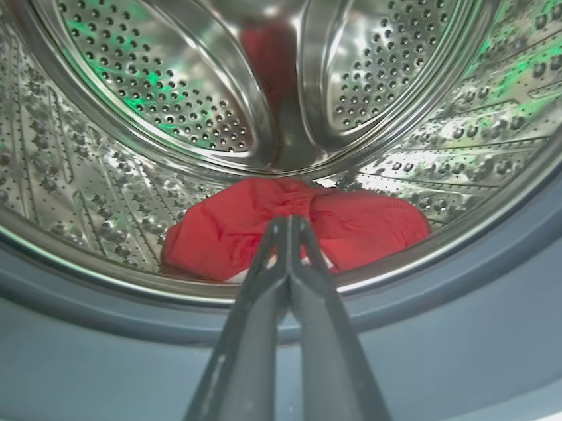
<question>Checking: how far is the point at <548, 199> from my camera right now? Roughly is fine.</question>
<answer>Roughly 14 cm.</answer>
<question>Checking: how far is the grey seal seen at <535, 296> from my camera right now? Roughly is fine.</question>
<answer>Roughly 13 cm.</answer>
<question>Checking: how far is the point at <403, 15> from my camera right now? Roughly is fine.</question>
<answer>Roughly 38 cm.</answer>
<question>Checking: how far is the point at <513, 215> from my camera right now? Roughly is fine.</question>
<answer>Roughly 15 cm.</answer>
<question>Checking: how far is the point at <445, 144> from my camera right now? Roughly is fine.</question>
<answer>Roughly 35 cm.</answer>
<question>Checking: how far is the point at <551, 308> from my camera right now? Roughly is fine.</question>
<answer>Roughly 12 cm.</answer>
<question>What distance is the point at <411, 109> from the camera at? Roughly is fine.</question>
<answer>Roughly 43 cm from the viewpoint.</answer>
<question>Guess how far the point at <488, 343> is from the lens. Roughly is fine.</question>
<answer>Depth: 13 cm.</answer>
